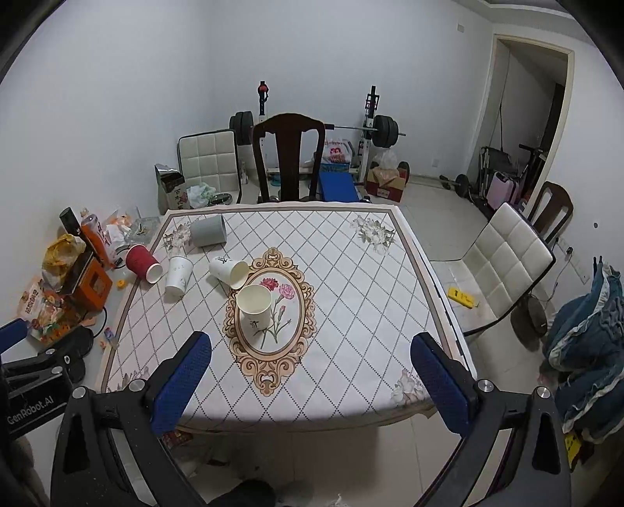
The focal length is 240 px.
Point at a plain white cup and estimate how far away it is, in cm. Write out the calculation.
Location: (252, 298)
Opposite edges: (254, 284), (254, 328)
Span in the image = 328 - 284 = 44 px
Actual span ≈ 9.3 cm
Distance from the camera = focal length * actual span / span in the image = 240 * 9.3 / 44 = 50.7 cm
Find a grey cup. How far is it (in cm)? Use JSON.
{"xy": [209, 231], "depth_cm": 64.6}
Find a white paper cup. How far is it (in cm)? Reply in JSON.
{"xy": [180, 268], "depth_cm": 55.3}
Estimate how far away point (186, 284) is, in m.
0.563
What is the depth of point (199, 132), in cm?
159.8
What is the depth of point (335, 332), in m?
0.521
